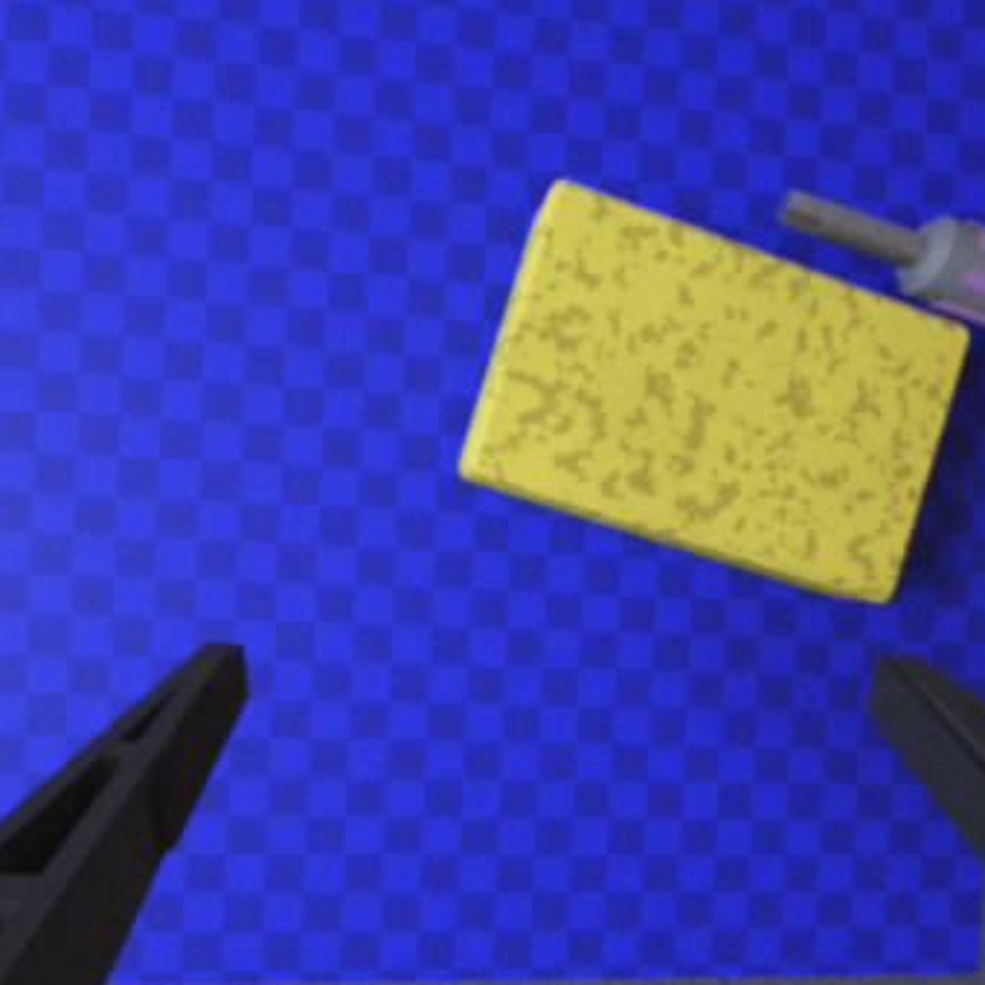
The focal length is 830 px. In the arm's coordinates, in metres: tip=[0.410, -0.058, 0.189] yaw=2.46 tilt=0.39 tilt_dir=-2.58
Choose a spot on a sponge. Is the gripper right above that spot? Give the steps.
Sponge: pixel (713, 396)
Spot straight below the gripper: (470, 610)
Gap right in the image ~ 0.052 m
Gap up in the image ~ 0.051 m
Image right, in the arm's axes = (cos(yaw), sin(yaw)) = (cos(2.46), sin(2.46)) = (-0.777, 0.630)
Image up, in the arm's axes = (-sin(yaw), cos(yaw)) = (-0.630, -0.777)
Move = gap right * image right + gap up * image up = 0.052 * (-0.777, 0.630) + 0.051 * (-0.630, -0.777) = (-0.073, -0.007) m
Goal = tip + move = (0.410, -0.058) + (-0.073, -0.007) = (0.337, -0.065) m
Length of the move = sqrt((-0.073)**2 + (-0.007)**2) = 0.073 m
Lined up (within 0.02 m)? 0.073 >= 0.02, so no
